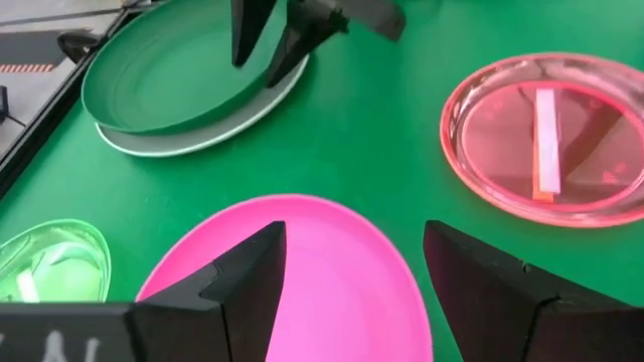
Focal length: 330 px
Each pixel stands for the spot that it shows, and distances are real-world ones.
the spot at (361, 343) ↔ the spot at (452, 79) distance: 231 mm
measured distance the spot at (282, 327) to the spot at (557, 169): 214 mm
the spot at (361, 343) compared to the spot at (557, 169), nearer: the spot at (361, 343)
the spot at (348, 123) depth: 291 mm
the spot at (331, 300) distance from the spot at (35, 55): 3523 mm
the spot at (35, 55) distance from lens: 2603 mm
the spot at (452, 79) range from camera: 290 mm
